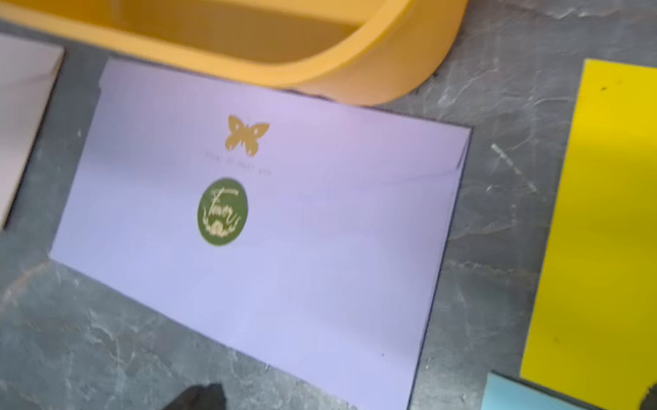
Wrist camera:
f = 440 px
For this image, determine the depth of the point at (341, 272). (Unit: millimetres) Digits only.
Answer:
191
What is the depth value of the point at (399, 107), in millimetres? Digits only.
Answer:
182
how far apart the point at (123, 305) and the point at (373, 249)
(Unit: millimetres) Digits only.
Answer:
142
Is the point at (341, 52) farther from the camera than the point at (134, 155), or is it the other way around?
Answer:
point at (134, 155)
